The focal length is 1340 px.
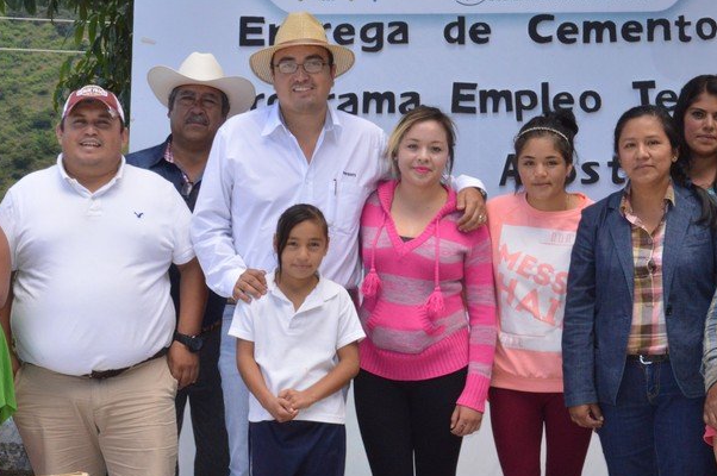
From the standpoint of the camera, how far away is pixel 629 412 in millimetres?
4341

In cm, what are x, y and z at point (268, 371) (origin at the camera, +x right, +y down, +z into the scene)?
(-29, 43, 428)

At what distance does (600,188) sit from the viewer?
5579 millimetres

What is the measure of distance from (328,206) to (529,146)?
0.71 meters

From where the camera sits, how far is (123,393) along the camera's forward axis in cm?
443

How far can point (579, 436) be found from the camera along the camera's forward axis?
4.53m

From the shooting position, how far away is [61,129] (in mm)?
4533

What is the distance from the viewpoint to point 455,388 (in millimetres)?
4379

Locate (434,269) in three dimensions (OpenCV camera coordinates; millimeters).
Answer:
(247, 103, 4368)

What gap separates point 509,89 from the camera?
5.63 metres

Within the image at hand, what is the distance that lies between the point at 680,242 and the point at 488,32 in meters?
1.68

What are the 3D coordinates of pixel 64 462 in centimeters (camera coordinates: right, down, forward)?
(-98, 75, 447)

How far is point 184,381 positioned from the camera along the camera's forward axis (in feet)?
15.0

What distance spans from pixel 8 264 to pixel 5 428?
3.33 meters

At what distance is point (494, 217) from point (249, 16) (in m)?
1.69

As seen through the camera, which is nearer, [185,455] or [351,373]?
[351,373]

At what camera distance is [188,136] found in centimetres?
516

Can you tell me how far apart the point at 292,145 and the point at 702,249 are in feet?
4.65

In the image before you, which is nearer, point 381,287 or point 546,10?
point 381,287

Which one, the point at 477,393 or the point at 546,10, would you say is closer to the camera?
the point at 477,393

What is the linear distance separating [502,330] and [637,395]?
518 millimetres
